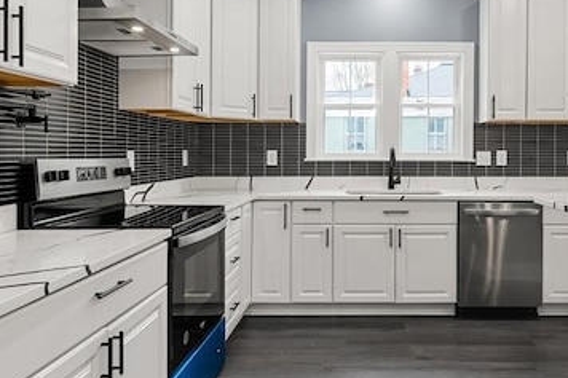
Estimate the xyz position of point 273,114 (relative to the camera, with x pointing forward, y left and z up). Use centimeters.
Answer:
(400, 7, 58)

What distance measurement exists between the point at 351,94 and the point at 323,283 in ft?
4.99

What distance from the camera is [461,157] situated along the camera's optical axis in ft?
13.4

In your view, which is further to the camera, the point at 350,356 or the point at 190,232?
the point at 350,356

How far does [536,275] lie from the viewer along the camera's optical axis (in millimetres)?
3592

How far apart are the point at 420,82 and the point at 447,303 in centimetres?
174

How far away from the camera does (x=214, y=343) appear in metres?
2.76

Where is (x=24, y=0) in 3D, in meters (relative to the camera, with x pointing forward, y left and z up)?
(1.61, 0.77, 0.57)

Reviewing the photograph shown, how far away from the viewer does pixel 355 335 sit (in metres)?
3.40

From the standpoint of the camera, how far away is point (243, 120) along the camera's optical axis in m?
4.01

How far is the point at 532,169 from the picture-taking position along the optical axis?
159 inches

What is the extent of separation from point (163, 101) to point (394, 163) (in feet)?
6.34

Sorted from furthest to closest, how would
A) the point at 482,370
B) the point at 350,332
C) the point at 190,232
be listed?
the point at 350,332
the point at 482,370
the point at 190,232

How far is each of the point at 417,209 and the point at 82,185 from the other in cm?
219

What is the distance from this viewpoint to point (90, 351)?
1571 mm

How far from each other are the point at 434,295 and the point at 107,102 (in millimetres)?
2470

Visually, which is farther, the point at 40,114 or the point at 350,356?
the point at 350,356

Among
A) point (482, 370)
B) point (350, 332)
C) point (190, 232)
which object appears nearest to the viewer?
point (190, 232)

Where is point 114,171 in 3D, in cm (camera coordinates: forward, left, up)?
(277, 85, 10)

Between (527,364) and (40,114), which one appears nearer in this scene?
(40,114)

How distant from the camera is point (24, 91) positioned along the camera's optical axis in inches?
86.2

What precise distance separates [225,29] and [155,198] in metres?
1.25

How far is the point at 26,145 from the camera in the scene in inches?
88.0
